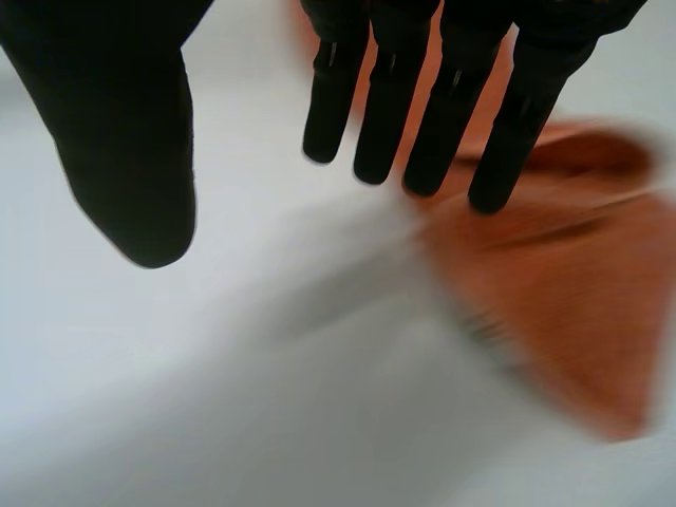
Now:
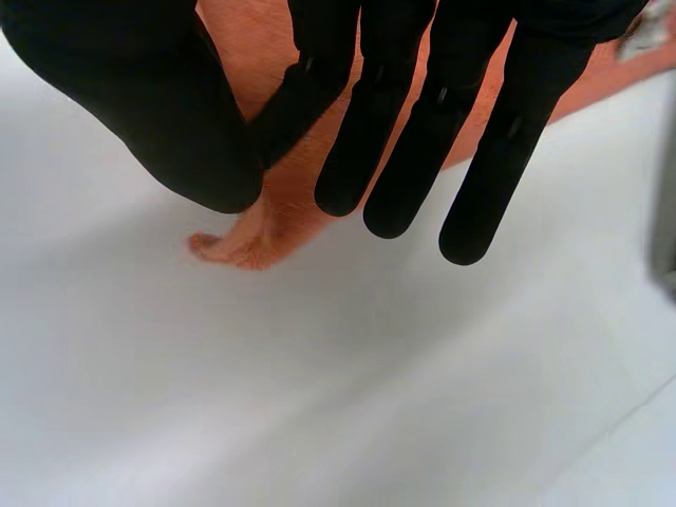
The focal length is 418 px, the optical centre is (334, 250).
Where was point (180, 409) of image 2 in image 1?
out of view
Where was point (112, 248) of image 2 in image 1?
out of view
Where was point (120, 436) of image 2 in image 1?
out of view
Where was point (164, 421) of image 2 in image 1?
out of view
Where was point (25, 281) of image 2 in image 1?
out of view
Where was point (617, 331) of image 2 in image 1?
out of view
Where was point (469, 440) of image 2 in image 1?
out of view
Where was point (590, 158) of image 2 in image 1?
out of view
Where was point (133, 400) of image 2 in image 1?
out of view
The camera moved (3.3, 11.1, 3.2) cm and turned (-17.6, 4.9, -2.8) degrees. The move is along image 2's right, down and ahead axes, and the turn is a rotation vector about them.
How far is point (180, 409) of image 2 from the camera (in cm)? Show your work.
In image 1: out of view, so can't triangulate
Estimated depth ≈ 22.6 cm
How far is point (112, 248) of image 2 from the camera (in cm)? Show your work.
In image 1: out of view, so can't triangulate
Estimated depth ≈ 21.8 cm
